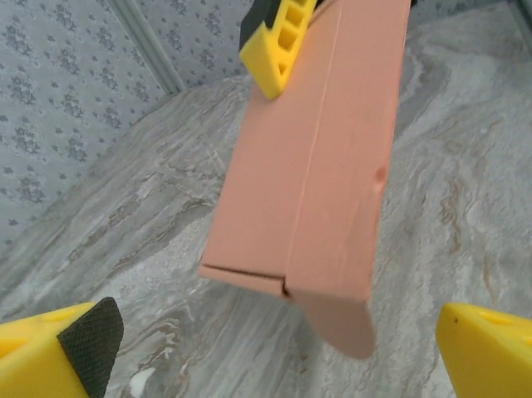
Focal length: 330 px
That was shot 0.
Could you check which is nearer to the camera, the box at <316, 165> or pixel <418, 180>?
the box at <316, 165>

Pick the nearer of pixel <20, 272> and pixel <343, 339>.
pixel <343, 339>

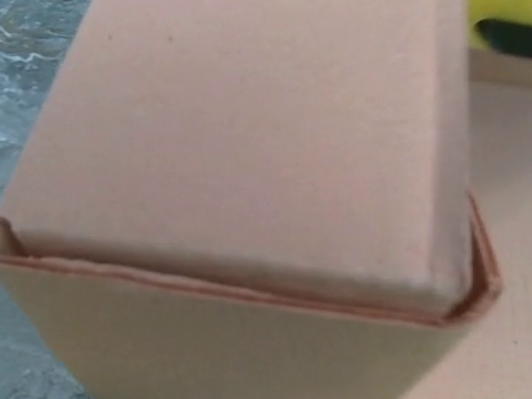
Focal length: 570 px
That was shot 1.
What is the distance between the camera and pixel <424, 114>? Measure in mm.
approx. 48 mm

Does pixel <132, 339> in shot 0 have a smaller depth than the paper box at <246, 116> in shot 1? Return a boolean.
false

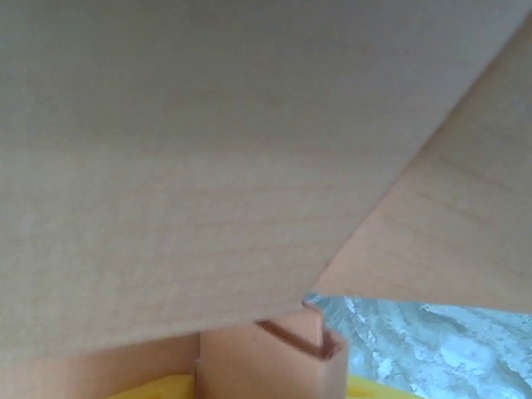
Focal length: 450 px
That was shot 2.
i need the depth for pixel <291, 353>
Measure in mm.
approx. 66 mm

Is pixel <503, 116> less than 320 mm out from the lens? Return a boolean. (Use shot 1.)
true

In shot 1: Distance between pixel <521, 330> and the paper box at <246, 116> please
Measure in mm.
approx. 143 mm

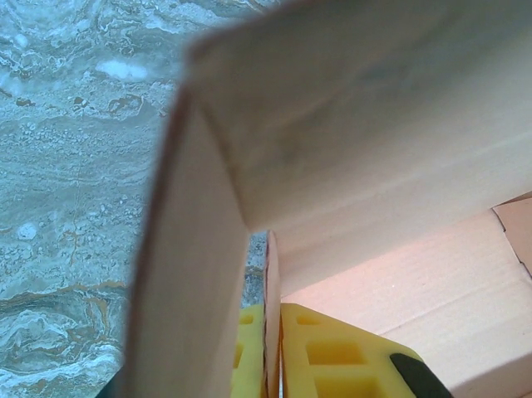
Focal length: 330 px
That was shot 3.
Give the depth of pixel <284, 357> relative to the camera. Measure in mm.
approx. 62 mm

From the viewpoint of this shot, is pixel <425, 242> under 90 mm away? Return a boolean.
false

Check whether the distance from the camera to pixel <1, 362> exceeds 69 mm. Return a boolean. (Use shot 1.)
true

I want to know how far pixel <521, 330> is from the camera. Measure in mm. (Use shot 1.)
approx. 164 mm

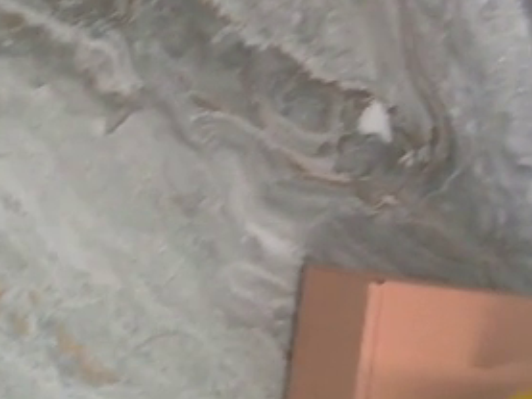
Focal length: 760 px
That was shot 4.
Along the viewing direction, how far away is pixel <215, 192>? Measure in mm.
approx. 299 mm

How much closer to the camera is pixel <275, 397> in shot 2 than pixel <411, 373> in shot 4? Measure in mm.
243 mm

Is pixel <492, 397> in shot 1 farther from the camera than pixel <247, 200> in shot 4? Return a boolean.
false

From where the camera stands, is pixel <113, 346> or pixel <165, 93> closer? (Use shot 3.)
pixel <113, 346>

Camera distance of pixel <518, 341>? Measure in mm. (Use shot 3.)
approx. 177 mm

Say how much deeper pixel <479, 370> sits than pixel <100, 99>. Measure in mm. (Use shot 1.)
approx. 103 mm

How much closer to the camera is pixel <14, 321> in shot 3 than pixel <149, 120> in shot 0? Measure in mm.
525 mm

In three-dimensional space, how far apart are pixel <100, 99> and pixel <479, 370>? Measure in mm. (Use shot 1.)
approx. 137 mm

